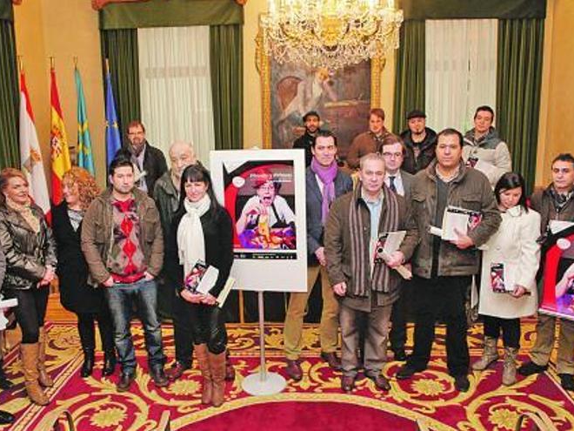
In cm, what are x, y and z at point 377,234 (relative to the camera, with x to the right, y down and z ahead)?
(59, 12, 360)

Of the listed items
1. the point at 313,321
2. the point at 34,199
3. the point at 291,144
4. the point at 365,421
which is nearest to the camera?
the point at 365,421

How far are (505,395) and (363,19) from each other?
3.11 m

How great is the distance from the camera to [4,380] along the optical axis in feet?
13.0

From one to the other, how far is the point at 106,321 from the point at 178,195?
3.50 feet

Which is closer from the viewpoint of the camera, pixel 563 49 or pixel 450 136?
pixel 450 136

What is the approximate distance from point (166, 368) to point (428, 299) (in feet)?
6.60

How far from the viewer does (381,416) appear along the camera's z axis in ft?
11.6

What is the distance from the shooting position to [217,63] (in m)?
6.89

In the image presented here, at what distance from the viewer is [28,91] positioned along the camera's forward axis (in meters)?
6.46

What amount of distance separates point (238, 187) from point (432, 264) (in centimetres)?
141

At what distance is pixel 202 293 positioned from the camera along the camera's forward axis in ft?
11.3

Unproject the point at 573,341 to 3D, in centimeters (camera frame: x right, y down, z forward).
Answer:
(198, 87, 389)

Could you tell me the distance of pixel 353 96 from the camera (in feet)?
22.9

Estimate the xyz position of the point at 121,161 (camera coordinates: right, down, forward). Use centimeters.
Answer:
(-110, -36, 360)

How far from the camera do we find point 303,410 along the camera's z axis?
3605mm

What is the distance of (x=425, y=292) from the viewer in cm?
385

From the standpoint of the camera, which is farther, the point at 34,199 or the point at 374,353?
the point at 34,199

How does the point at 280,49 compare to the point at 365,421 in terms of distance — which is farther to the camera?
the point at 280,49

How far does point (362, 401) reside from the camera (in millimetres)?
3710

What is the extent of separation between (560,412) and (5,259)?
12.0 feet

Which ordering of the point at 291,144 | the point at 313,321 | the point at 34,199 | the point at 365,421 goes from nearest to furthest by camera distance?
the point at 365,421 → the point at 313,321 → the point at 34,199 → the point at 291,144

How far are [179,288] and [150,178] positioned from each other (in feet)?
7.27
